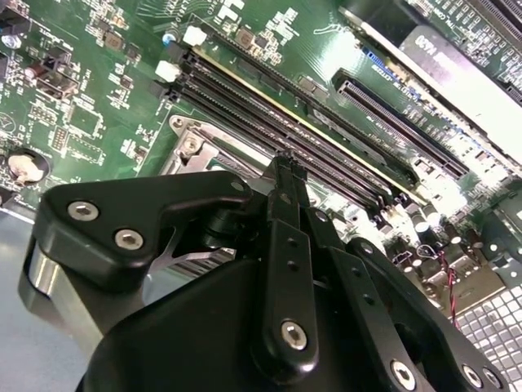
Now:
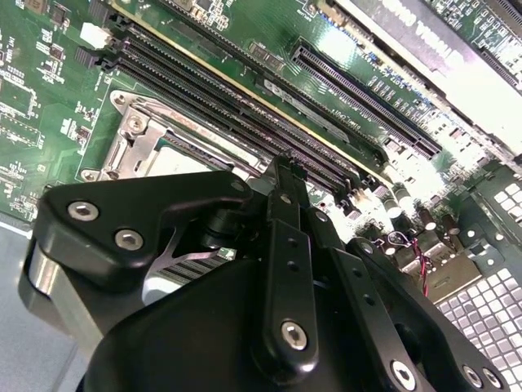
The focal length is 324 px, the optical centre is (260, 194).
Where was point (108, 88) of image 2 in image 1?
[168, 113]
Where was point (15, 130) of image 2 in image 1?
[80, 149]
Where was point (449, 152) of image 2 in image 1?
[474, 172]
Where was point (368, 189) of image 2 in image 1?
[399, 205]
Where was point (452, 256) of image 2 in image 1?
[475, 268]
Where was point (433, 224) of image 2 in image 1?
[458, 239]
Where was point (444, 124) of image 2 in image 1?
[470, 147]
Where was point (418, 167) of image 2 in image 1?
[445, 186]
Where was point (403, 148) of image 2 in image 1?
[432, 168]
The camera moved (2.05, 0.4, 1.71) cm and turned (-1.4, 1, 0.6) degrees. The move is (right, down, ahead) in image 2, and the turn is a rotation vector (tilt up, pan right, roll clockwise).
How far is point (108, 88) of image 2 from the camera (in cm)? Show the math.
Match in image 1: (168, 113)
Lens distortion: small
Without the rotation = (168, 113) rotated by (1.4, -1, -0.6) degrees = (160, 105)
Disparity in x = 160 - 108 = 52 px
Pixels from centre = 160 - 260 = -100 px
Depth = (focal length * move right - pixels from centre * move ahead) / disparity = (324 * 2.05 - (-100) * 1.71) / 52 = (664.2 - (-171)) / 52 = 835.2 / 52 = 16.1 cm
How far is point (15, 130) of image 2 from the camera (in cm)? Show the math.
Match in image 1: (80, 149)
Lens distortion: small
Without the rotation = (80, 149) rotated by (1.4, -1, -0.6) degrees = (71, 142)
Disparity in x = 71 - 15 = 56 px
Pixels from centre = 71 - 260 = -189 px
Depth = (focal length * move right - pixels from centre * move ahead) / disparity = (324 * 2.05 - (-189) * 1.71) / 56 = (664.2 - (-323.19)) / 56 = 987.39 / 56 = 17.6 cm
